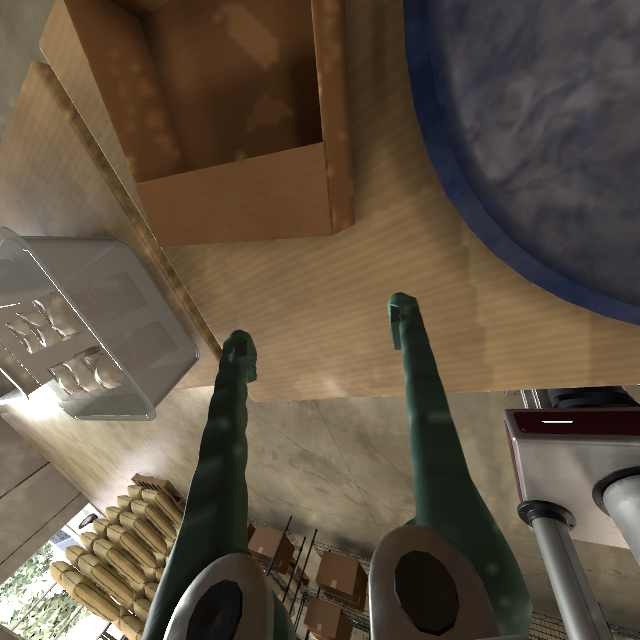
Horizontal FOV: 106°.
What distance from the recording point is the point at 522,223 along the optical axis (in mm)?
265

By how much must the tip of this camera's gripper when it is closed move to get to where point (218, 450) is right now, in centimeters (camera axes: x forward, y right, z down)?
(-9.5, -3.3, 3.8)

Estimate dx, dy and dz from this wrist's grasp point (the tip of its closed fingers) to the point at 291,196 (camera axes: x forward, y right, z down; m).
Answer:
(0.102, -0.032, -0.146)

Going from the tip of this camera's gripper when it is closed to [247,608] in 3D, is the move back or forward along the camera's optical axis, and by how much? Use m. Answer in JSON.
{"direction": "back", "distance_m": 0.133}

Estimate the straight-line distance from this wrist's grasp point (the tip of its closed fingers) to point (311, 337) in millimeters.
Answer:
321

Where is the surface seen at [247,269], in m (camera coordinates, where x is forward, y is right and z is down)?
(0.473, -0.142, -0.099)

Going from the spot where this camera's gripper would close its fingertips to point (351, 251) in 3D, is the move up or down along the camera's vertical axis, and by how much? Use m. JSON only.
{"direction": "up", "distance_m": 0.114}

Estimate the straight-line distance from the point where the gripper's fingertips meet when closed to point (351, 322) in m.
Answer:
0.275

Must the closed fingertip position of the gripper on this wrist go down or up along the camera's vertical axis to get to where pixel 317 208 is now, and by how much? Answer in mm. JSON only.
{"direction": "up", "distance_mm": 130}

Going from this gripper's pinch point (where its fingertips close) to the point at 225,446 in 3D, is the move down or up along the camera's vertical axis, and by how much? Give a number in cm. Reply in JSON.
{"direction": "down", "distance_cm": 3.7}

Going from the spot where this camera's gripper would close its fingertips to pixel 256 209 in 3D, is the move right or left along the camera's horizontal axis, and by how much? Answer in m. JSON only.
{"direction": "left", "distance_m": 0.078}

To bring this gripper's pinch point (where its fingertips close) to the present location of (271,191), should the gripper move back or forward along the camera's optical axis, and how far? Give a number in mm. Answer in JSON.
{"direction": "forward", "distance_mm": 108}

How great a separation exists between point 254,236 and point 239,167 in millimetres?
77

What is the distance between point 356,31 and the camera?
0.886ft

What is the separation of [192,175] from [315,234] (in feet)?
0.592

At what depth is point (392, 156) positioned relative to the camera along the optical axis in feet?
1.015

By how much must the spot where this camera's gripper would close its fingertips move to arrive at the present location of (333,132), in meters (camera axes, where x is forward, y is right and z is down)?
(0.082, 0.014, -0.204)

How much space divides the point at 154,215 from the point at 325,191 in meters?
0.274

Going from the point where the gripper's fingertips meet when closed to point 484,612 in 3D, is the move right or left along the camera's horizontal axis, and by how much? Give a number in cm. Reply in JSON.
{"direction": "right", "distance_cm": 2.4}

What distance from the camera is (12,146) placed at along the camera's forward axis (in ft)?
1.829
